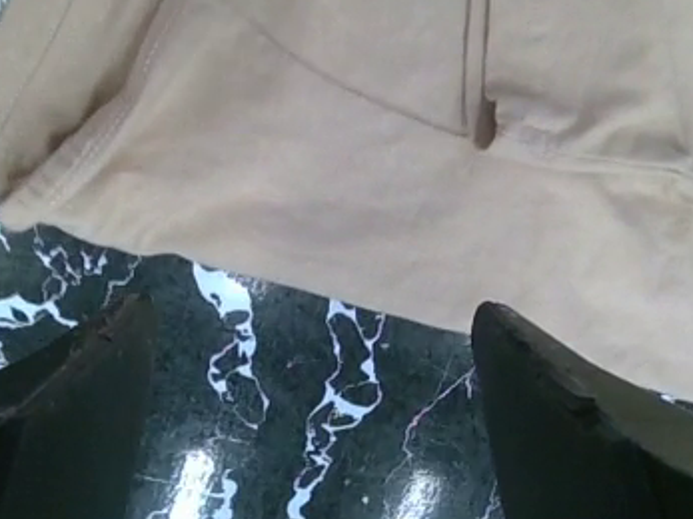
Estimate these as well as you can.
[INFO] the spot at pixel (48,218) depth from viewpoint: 26.7 centimetres.
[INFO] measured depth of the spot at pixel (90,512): 11.1 centimetres.
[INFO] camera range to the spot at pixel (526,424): 11.6 centimetres.
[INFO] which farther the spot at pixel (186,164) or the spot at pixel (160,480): The spot at pixel (160,480).
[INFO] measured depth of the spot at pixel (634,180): 30.7 centimetres.
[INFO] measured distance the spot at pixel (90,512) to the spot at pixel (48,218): 17.8 centimetres.
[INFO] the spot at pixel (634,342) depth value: 34.5 centimetres.
